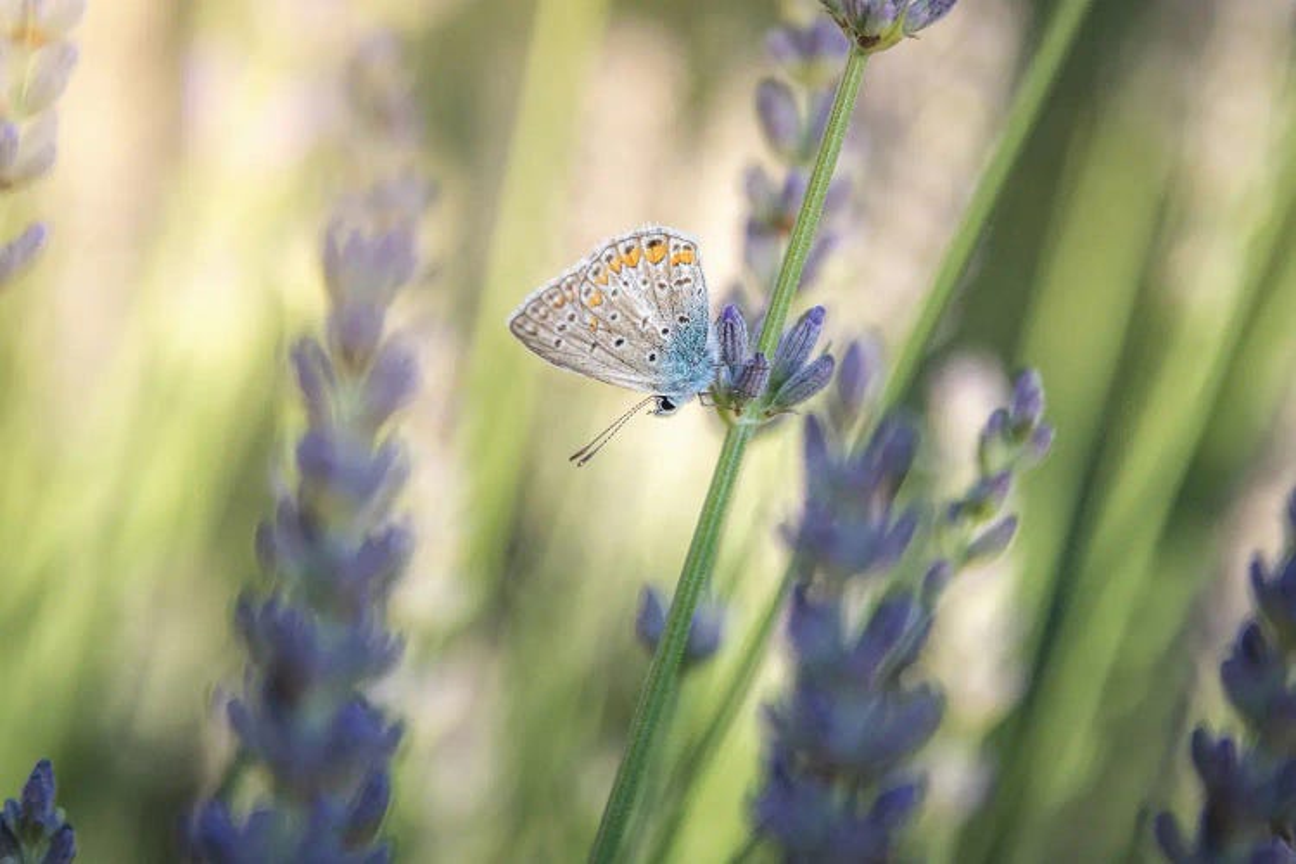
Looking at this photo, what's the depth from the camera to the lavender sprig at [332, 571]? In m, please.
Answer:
0.188 m
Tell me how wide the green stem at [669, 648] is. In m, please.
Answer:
0.002 m
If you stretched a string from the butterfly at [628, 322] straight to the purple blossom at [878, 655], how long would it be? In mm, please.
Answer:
36 mm
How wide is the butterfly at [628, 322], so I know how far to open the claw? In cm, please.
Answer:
1.7 cm
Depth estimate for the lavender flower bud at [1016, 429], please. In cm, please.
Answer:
19.8 cm
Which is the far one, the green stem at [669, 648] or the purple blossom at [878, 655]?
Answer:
The purple blossom
